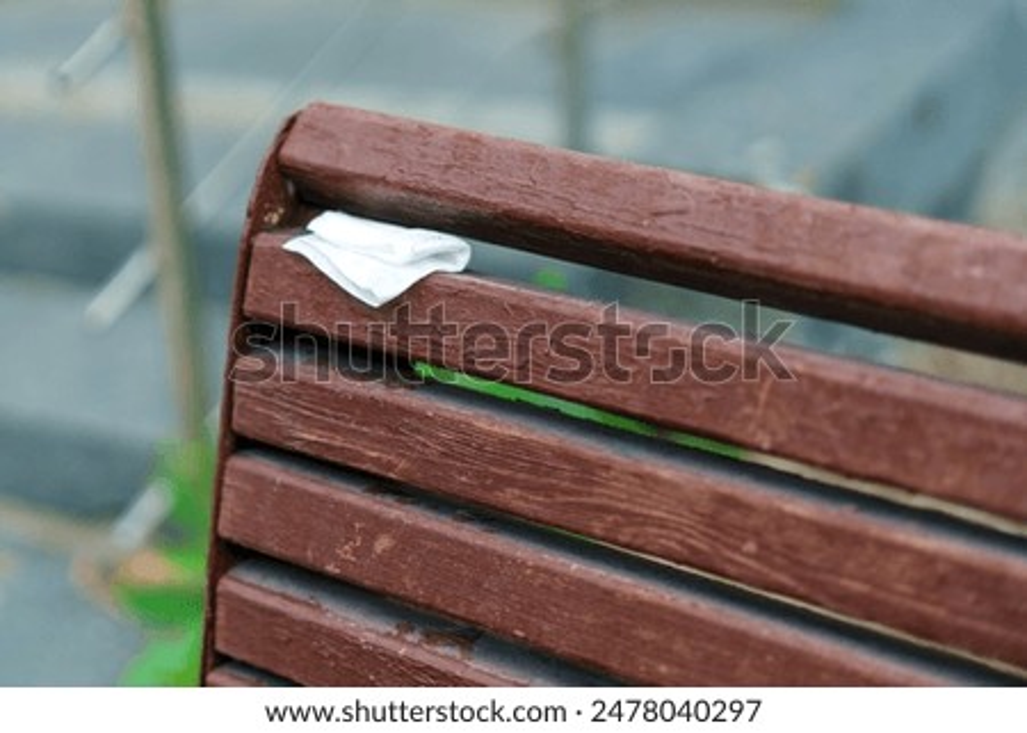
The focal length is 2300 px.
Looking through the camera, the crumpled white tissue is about 1.26 m away.
